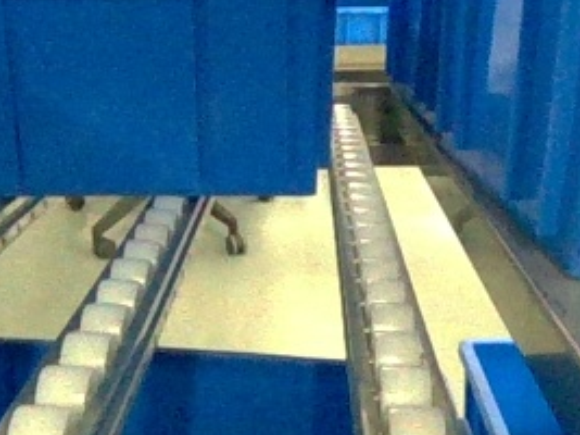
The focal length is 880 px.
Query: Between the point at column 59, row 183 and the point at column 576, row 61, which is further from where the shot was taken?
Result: Of the point at column 576, row 61 and the point at column 59, row 183, the more remote from the camera is the point at column 59, row 183.
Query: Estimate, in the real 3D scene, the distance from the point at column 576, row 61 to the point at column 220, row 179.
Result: As the crow flies, the point at column 576, row 61 to the point at column 220, row 179 is 320 millimeters.
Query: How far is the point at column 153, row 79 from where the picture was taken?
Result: In camera coordinates, the point at column 153, row 79 has a depth of 635 millimeters.
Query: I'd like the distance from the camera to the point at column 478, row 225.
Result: Seen from the camera, the point at column 478, row 225 lies at a depth of 539 millimeters.
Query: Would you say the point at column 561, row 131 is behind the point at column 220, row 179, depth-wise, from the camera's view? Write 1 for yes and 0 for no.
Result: 0
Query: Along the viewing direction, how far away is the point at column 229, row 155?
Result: In this image, the depth of the point at column 229, row 155 is roughly 656 millimeters.
